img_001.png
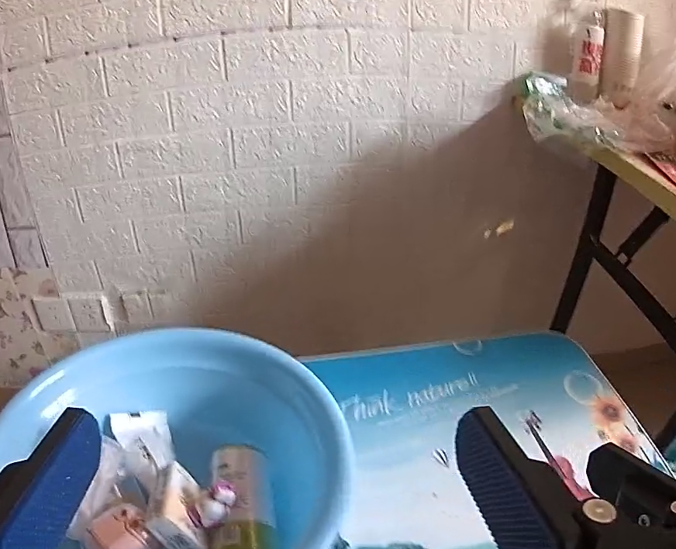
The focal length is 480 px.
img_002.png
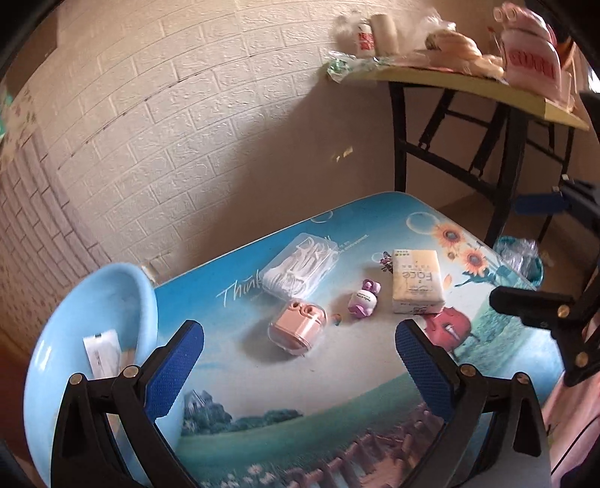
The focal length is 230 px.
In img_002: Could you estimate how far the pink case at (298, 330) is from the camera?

About 0.173 metres

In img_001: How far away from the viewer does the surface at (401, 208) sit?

About 0.878 metres

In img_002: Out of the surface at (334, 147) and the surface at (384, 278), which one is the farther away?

The surface at (334, 147)

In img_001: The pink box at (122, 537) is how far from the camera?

About 0.246 metres

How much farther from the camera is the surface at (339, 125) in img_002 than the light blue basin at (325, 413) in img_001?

0.326 metres

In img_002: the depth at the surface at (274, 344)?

About 0.197 metres

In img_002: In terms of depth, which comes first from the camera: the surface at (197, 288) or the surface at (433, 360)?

The surface at (433, 360)

